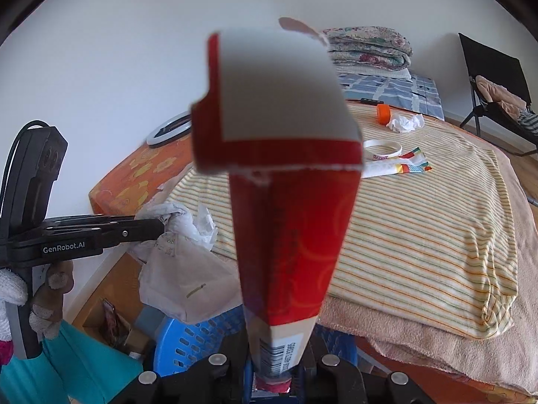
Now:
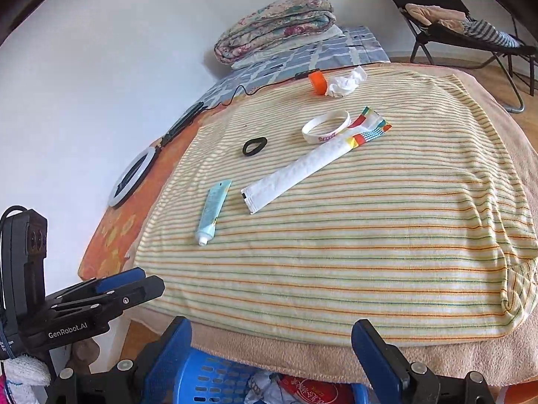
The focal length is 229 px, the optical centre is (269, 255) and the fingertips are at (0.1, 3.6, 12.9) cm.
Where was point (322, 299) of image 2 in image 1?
[350, 266]
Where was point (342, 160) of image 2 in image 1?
[388, 178]
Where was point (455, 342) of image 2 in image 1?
[444, 329]
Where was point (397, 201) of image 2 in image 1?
[421, 219]
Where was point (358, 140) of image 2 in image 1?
[404, 169]
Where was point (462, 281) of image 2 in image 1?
[456, 289]
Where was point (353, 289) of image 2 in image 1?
[375, 266]
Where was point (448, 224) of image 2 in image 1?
[454, 248]
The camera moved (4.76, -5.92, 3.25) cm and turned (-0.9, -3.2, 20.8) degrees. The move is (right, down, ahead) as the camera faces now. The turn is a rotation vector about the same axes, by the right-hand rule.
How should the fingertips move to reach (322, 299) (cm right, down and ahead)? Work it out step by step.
Match in image 1: (350, 266)
Lens distortion: small
Corrected for the turn = (350, 266) rotated by (0.9, 3.2, -20.8) degrees = (362, 230)
Shift in y = 230 - 299 = -69 px
Pixels from centre = 230 - 255 = -25 px
Depth = (focal length · move down - pixels from centre · move ahead) / shift = (229 · (-5.92) - (-25) · 3.25) / (-69) = (-1355.68 - (-81.25)) / (-69) = -1274.43 / (-69) = 18.5 cm
Right of the camera ≈ 4.5 cm
Down from the camera ≈ 3.7 cm
From the fingertips = (right, down, depth) - fingertips = (4.5, 3.7, 18.5) - (0.1, 3.6, 12.9) = (4.4, 0.1, 5.6) cm
Between the fingers? no
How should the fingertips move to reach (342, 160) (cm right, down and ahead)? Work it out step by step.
Match in image 1: (388, 178)
Lens distortion: too large to triangulate
Estimated depth ≈ 23.7 cm
Right of the camera ≈ 8.4 cm
Down from the camera ≈ -10.9 cm
From the fingertips = (right, down, depth) - fingertips = (8.4, -10.9, 23.7) - (0.1, 3.6, 12.9) = (8.3, -14.5, 10.8) cm
Between the fingers? no
